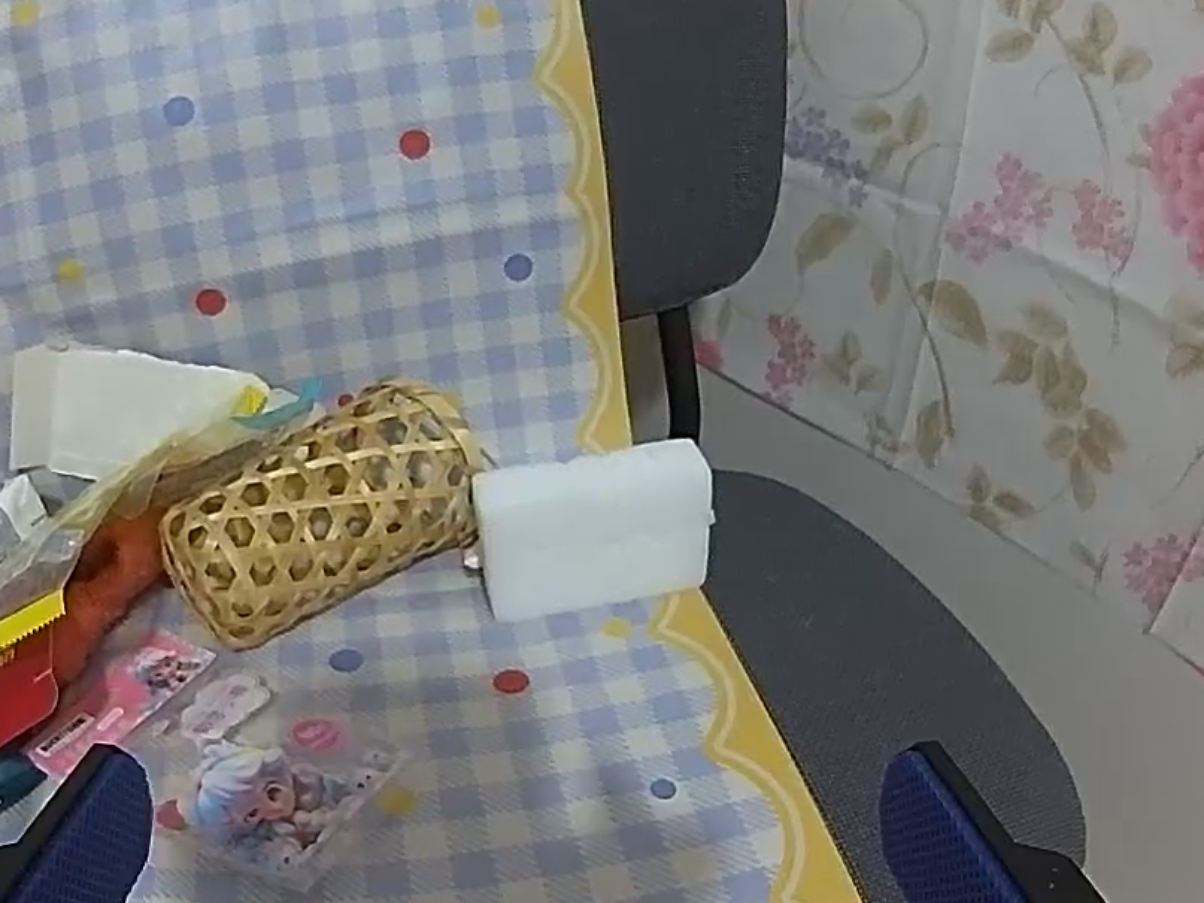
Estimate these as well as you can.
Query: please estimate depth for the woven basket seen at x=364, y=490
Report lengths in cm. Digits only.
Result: 39.4
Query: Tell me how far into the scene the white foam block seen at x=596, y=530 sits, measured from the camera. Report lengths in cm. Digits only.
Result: 39.9
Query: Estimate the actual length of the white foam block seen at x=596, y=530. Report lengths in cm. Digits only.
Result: 10.4
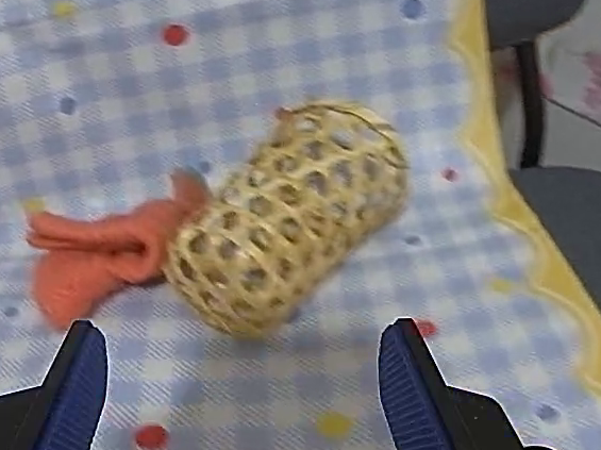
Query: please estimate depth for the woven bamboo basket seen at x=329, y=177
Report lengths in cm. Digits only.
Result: 35.0
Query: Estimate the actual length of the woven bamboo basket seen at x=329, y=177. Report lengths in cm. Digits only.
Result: 15.0
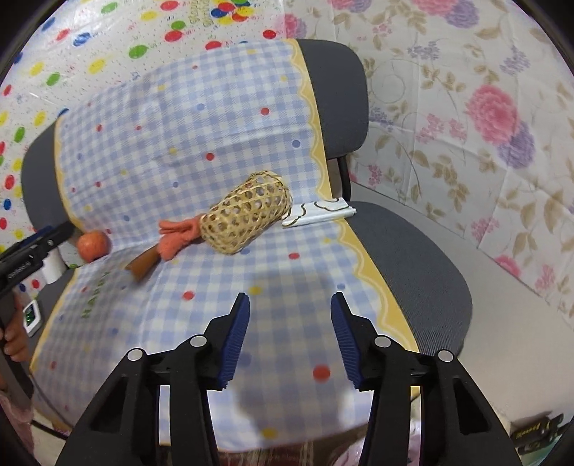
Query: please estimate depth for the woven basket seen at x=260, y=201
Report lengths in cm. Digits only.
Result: 31.6
